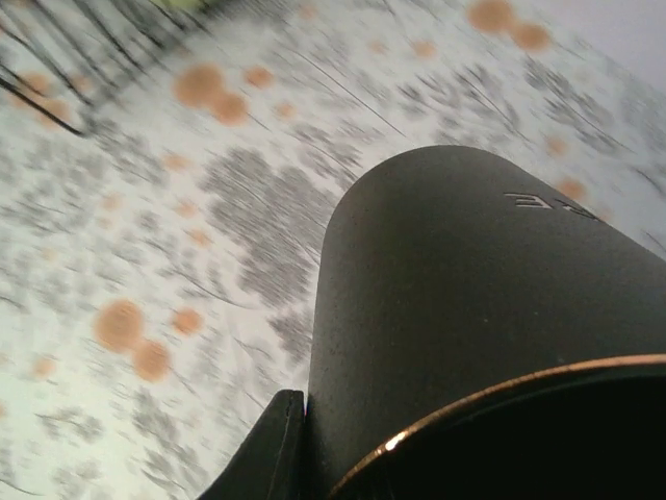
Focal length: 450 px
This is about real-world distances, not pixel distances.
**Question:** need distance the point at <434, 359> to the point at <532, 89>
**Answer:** Approximately 14.5 in.

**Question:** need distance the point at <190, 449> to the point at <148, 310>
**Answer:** Approximately 4.3 in.

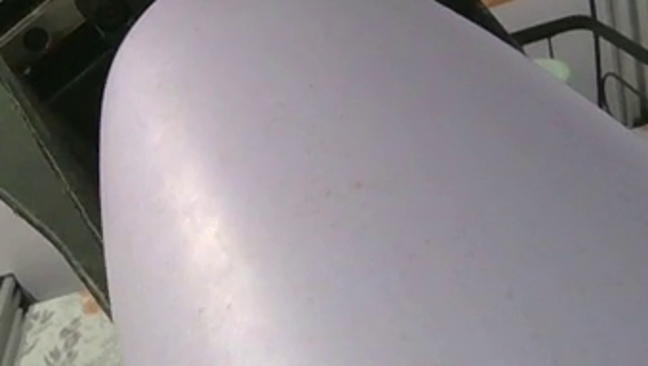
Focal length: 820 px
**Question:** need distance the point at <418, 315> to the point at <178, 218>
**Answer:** Approximately 1.3 in.

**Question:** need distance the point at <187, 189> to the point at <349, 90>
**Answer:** Approximately 0.9 in.

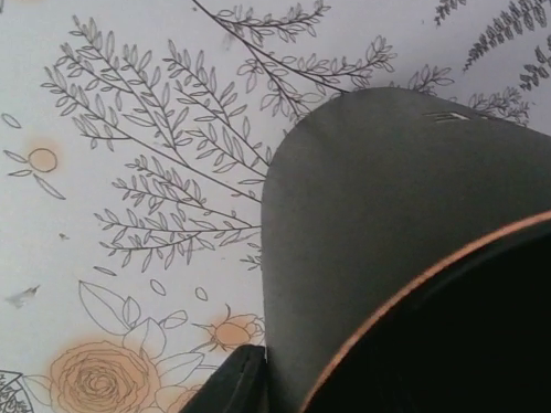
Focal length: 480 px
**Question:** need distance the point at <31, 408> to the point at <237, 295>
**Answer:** Approximately 3.6 in.

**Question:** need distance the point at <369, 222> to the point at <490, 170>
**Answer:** Approximately 0.8 in.

